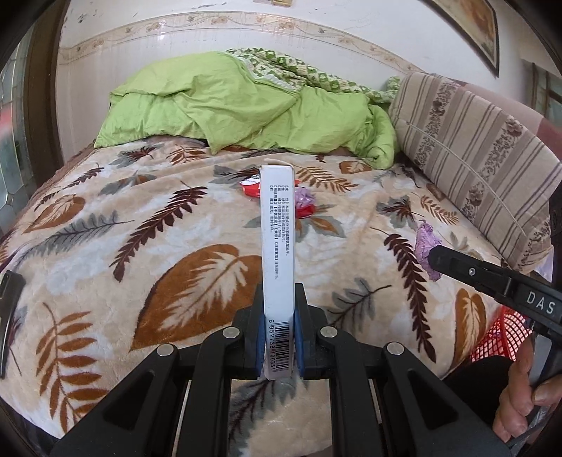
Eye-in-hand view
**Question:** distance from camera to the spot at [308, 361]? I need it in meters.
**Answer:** 0.068

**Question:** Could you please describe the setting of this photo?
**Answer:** It is an indoor bedroom with a bed and a pale headboard.

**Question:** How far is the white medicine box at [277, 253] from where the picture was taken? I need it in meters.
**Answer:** 0.090

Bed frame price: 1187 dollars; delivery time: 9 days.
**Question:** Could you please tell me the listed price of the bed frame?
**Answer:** 1187 dollars

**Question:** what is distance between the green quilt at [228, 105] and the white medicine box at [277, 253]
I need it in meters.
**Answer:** 0.591

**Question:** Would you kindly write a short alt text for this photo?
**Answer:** A white box stands upright in front of a bed, with a black tripod-like frame in the foreground.

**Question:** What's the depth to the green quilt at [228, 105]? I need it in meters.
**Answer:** 0.523

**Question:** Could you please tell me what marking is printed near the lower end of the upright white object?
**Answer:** A barcode

